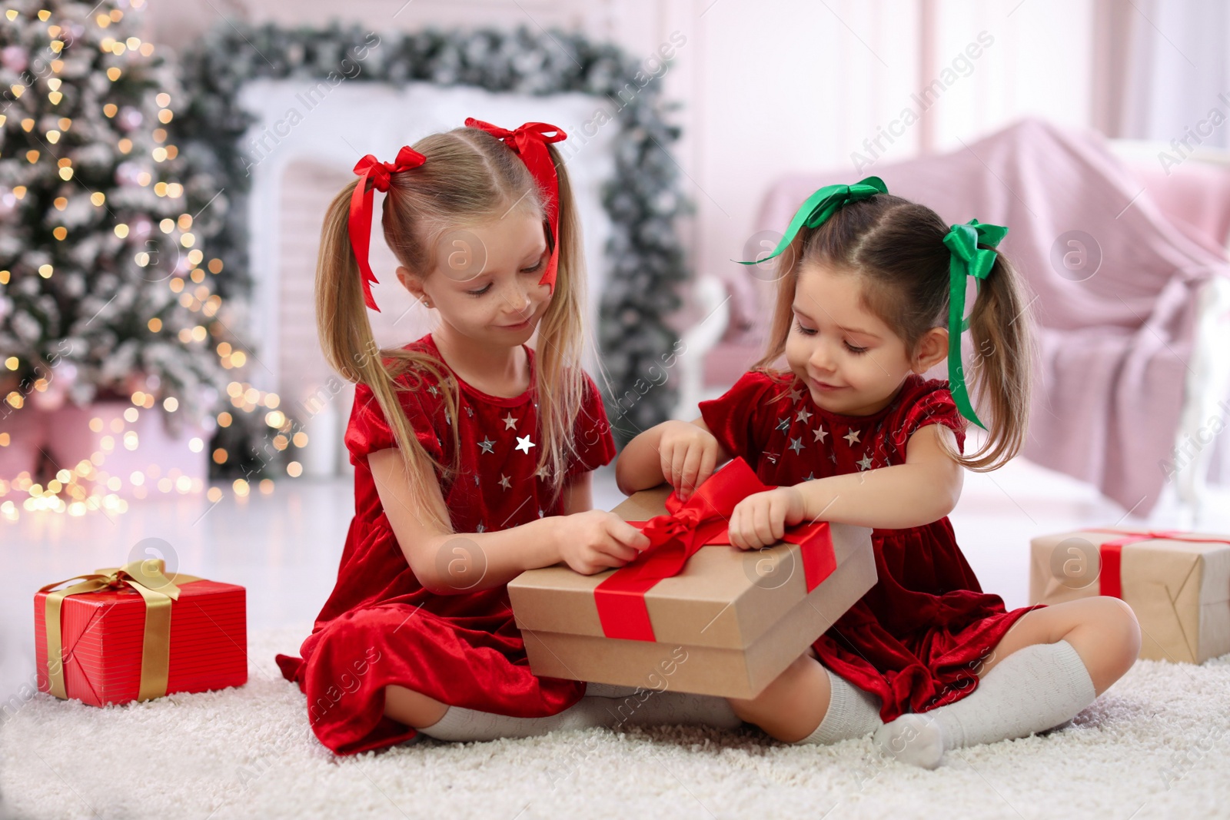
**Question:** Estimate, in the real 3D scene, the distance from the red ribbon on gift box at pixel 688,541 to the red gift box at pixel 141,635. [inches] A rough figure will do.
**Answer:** I'd say 22 in.

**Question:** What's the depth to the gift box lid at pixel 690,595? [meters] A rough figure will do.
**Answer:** It's 1.20 m away.

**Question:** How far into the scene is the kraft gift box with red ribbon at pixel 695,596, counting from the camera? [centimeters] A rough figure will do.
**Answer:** That's 120 cm.

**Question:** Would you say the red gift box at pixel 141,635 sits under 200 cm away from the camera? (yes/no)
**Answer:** Yes.

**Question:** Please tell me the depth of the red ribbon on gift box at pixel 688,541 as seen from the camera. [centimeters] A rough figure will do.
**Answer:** The depth is 129 cm.

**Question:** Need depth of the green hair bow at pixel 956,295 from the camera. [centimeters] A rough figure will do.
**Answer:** It's roughly 134 cm from the lens.

